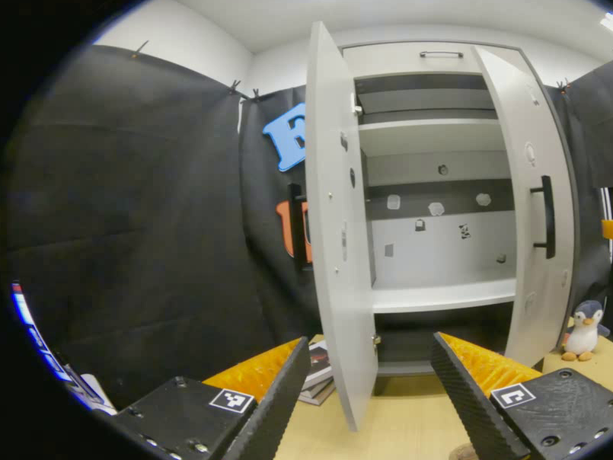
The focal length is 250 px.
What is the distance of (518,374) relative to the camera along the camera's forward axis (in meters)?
0.06

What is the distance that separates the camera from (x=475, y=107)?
0.54 metres

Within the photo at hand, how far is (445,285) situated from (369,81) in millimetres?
622

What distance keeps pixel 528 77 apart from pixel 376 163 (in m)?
0.54

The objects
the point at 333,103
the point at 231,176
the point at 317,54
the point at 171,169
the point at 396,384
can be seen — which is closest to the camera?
the point at 317,54

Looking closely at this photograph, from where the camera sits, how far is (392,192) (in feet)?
2.28

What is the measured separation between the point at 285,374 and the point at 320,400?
1.997ft

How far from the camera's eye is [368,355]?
0.39m

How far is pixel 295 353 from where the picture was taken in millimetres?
123

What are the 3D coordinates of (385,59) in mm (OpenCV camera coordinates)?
(152, -472, 428)

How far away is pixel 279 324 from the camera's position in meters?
1.16

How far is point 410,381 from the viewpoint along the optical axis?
1.750ft

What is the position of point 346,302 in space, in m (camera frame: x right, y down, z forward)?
(0.048, 0.107, 0.299)

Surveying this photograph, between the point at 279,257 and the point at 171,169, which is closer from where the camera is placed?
the point at 171,169

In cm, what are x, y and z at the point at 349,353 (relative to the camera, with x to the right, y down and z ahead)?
(4.8, 19.0, 28.6)

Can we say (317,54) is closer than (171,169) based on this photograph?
Yes

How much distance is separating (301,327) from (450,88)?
124.5 centimetres

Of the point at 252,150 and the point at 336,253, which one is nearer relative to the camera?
the point at 336,253

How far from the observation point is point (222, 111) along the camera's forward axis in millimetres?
978

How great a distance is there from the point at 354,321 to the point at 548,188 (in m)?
0.40

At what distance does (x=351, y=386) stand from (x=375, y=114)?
0.81 meters

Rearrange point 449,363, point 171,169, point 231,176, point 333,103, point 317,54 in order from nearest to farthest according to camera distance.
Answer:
point 449,363
point 317,54
point 333,103
point 171,169
point 231,176

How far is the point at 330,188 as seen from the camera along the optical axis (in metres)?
0.28
